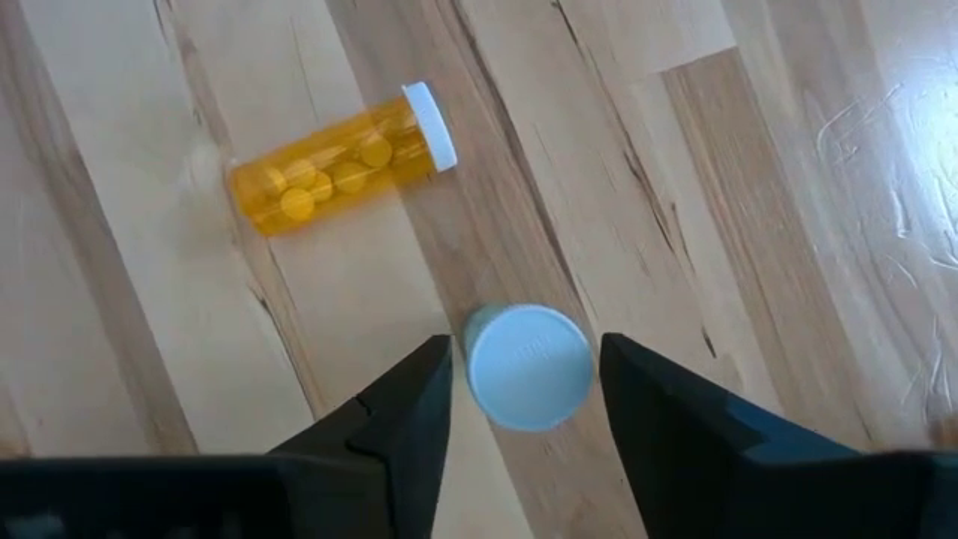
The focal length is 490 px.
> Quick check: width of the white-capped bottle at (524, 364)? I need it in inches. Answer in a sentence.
To grasp the white-capped bottle at (524, 364), the gripper must open about 1 in.
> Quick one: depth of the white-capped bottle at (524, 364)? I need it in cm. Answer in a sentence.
The white-capped bottle at (524, 364) is at a depth of 10 cm.
